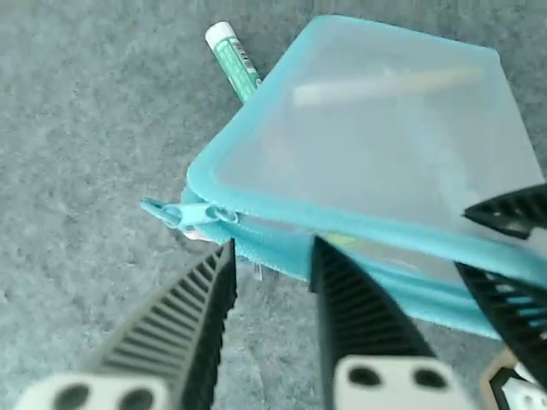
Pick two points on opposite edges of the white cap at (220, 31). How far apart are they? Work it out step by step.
Real span ≈ 1.8 cm
Endpoints: (207, 41), (230, 26)
Span in the image = √((230 − 207)² + (41 − 26)²) = 27 px
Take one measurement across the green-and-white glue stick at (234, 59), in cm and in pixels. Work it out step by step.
Real span ≈ 1.8 cm
Endpoints: (222, 67), (246, 53)
Span in the image = √((246 − 222)² + (67 − 53)²) = 28 px
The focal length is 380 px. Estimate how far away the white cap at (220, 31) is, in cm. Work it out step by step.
Depth = focal length × real span / span in the image = 380 × 1.8 / 27 = 25.3 cm
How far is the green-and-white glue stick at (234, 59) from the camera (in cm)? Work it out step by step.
Depth = focal length × real span / span in the image = 380 × 1.8 / 28 = 24.4 cm
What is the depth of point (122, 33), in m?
0.28
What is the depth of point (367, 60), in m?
0.24
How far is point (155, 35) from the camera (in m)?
0.28
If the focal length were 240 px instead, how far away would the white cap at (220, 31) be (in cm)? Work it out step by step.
Depth = focal length × real span / span in the image = 240 × 1.8 / 27 = 16.0 cm
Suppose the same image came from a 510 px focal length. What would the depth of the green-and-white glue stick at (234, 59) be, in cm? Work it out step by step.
Depth = focal length × real span / span in the image = 510 × 1.8 / 28 = 32.8 cm
